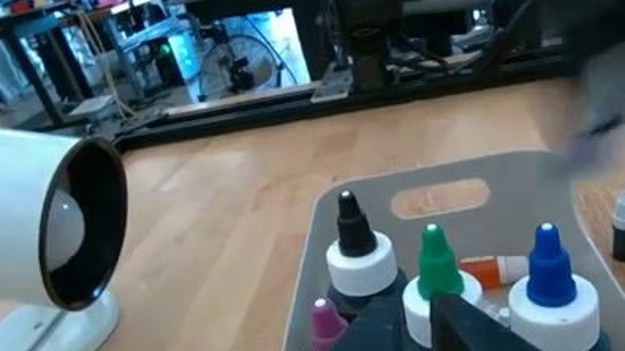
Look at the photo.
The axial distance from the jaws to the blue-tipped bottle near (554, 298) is 2.2 inches.
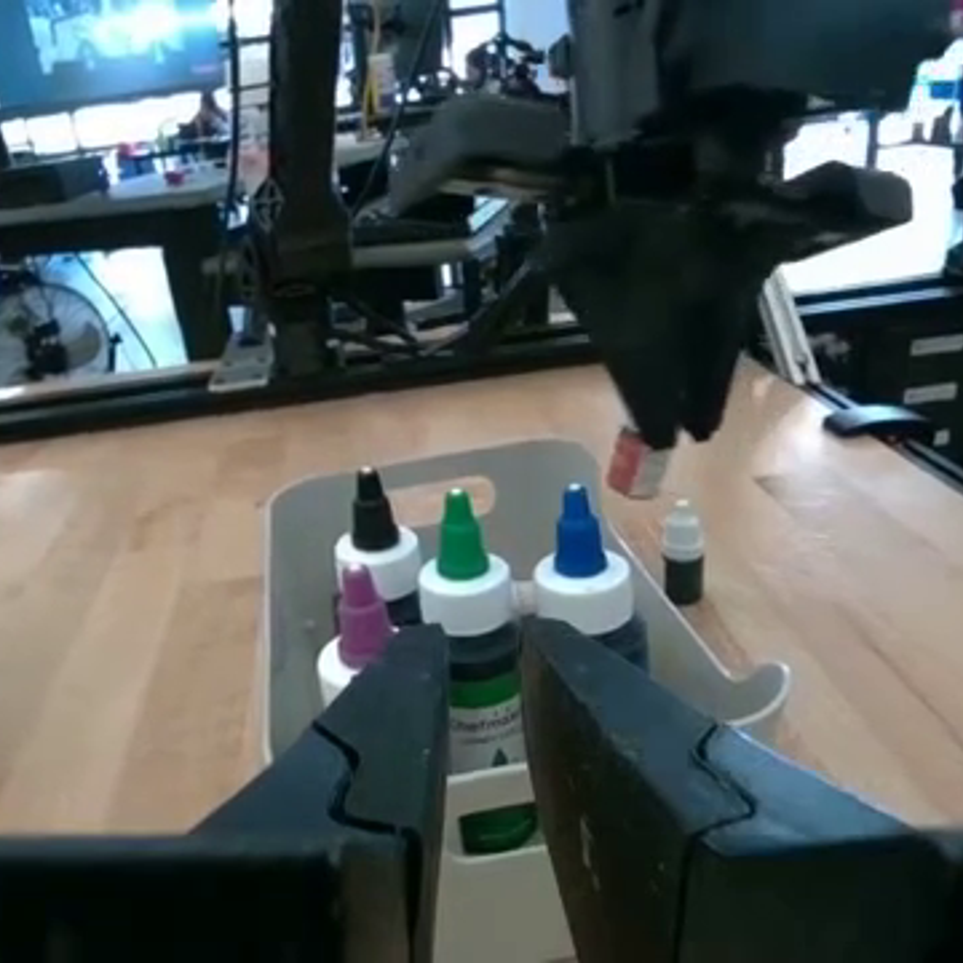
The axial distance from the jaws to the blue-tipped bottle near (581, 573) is 5.0 inches.
